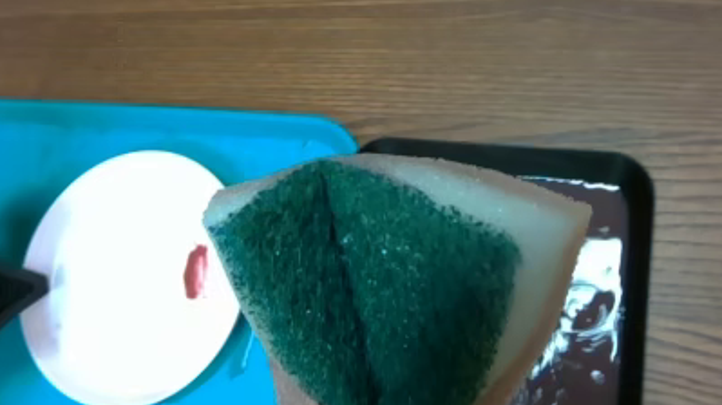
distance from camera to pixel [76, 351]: 0.437m
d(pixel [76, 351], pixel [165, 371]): 0.077m
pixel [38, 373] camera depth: 0.449m
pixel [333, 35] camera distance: 0.461m
